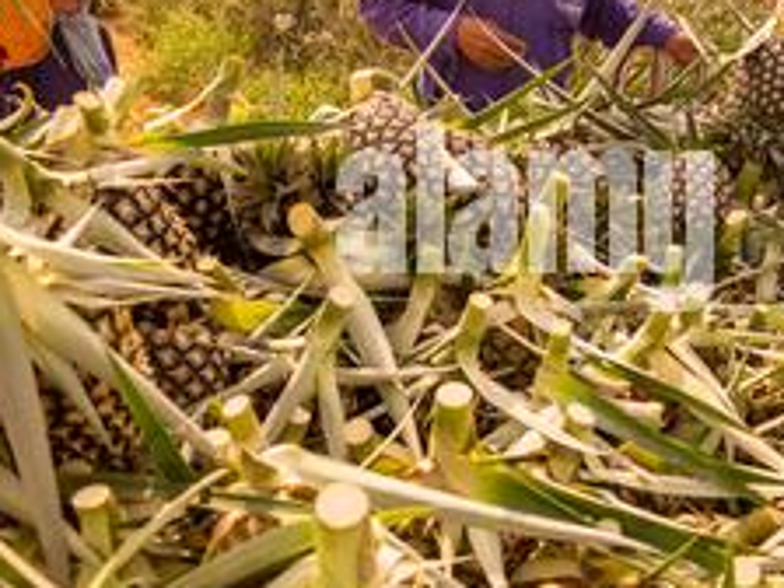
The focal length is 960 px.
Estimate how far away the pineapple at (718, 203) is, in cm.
166.1
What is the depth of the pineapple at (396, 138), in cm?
140.3
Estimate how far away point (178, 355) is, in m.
1.135
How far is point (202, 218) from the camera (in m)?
1.405
